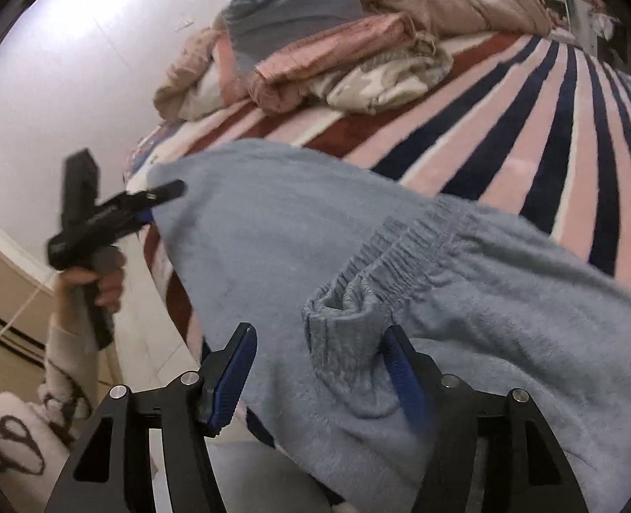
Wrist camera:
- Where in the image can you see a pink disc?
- Not in this picture.
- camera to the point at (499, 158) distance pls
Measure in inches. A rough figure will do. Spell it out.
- Seven inches.
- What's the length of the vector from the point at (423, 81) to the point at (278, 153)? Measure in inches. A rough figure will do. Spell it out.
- Nine inches.
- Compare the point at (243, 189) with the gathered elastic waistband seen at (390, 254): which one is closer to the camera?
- The gathered elastic waistband seen at (390, 254).
